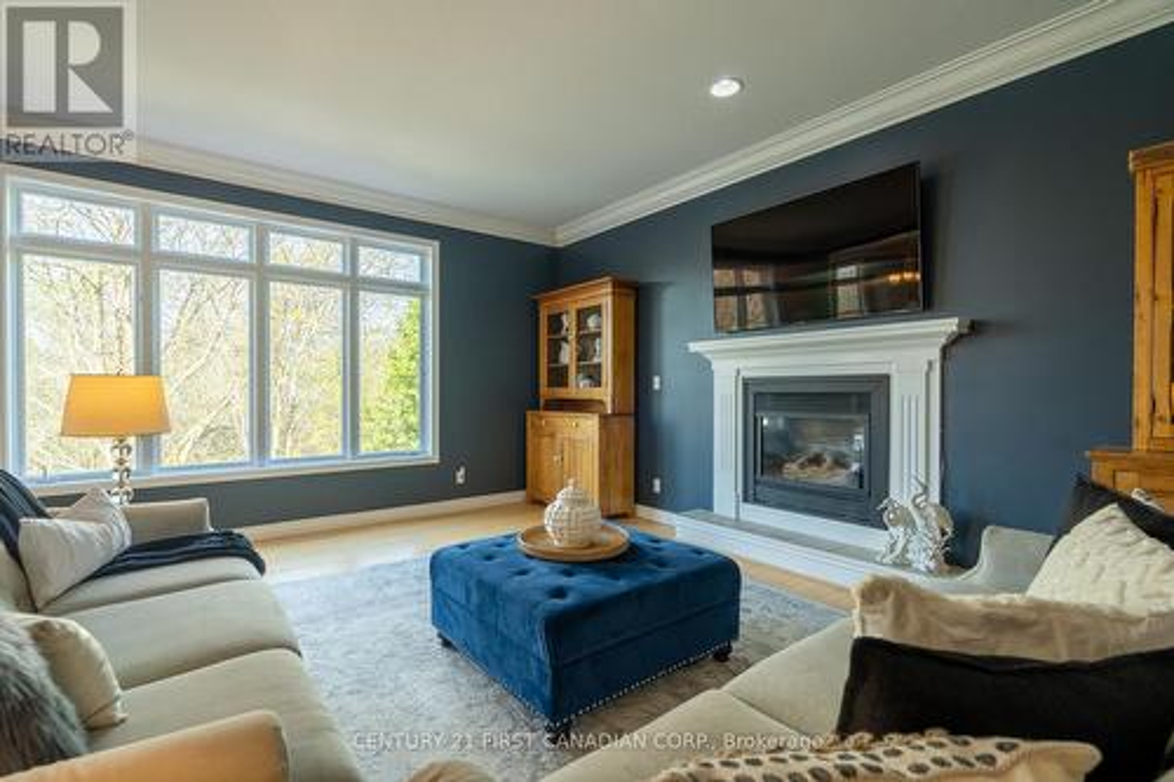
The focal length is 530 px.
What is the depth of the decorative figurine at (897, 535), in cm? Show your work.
Opposite edges: (894, 498), (896, 565)
Actual size ≈ 36.8 cm
Size in pixels = √((896 − 894)² + (565 − 498)²) = 67 px
Depth = focal length × actual size ÷ size in pixels = 530 × 36.8 ÷ 67 = 291.1 cm
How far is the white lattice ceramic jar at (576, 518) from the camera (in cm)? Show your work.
Opposite edges: (572, 479), (572, 549)
Actual size ≈ 29.4 cm
Size in pixels = 549 − 479 = 70 px
Depth = focal length × actual size ÷ size in pixels = 530 × 29.4 ÷ 70 = 222.6 cm
